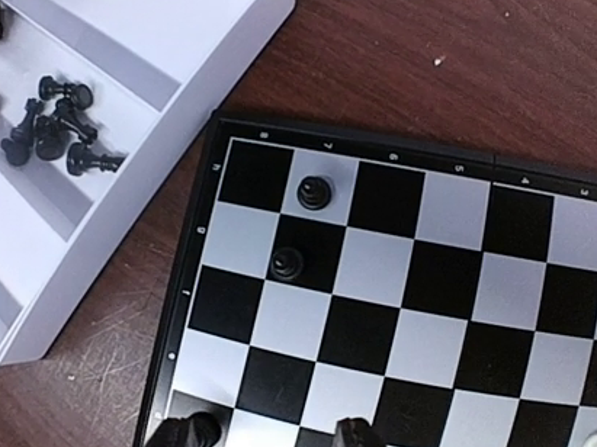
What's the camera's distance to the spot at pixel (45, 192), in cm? 26.5 cm
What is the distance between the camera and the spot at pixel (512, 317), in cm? 20.8 cm
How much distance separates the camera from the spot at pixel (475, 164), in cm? 22.0 cm
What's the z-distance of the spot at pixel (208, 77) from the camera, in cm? 23.1 cm
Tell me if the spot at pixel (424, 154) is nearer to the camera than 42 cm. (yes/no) yes
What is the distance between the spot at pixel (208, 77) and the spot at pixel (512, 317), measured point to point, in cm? 18.3 cm
